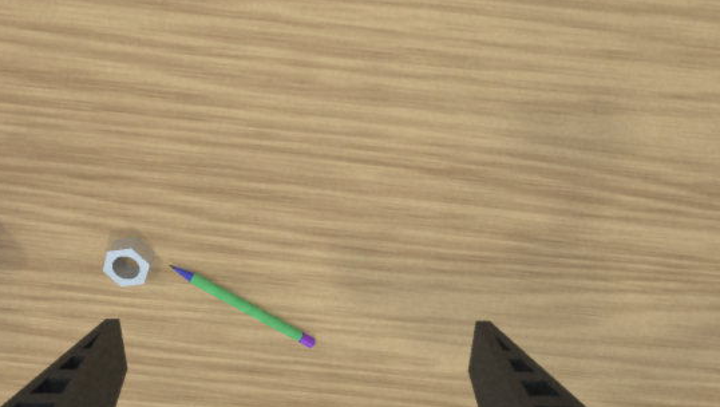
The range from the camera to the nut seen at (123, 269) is 356mm.
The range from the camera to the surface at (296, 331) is 385mm.
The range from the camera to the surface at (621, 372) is 419mm.
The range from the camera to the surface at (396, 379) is 415mm.
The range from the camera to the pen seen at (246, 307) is 373mm.
